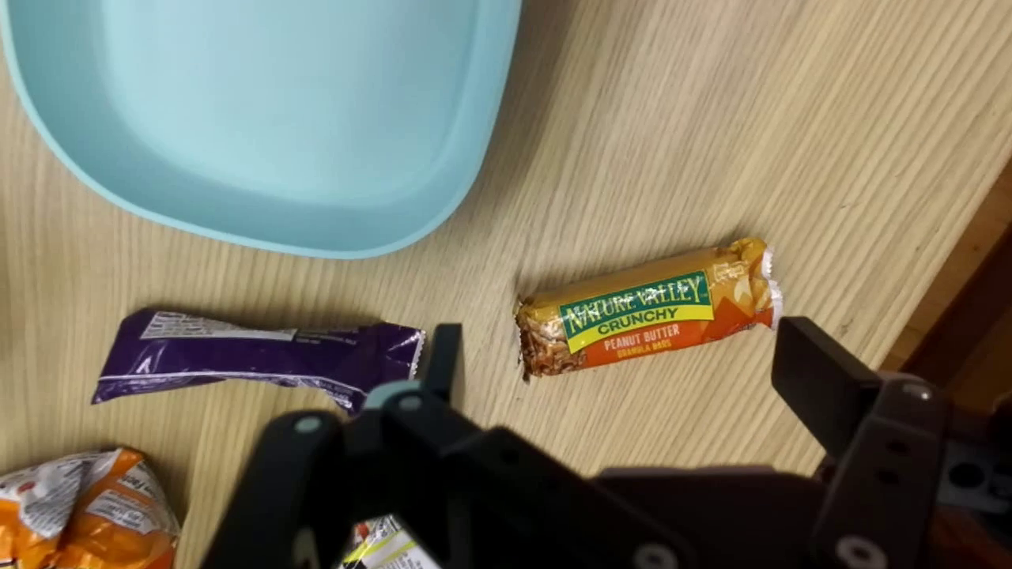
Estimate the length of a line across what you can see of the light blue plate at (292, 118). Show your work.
True size ≈ 17.7 cm
Edges: (38, 130), (492, 130)
Size in pixels = 492 - 38 = 454 px
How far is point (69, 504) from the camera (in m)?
0.28
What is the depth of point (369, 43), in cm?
24.1
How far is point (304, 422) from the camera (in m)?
0.11
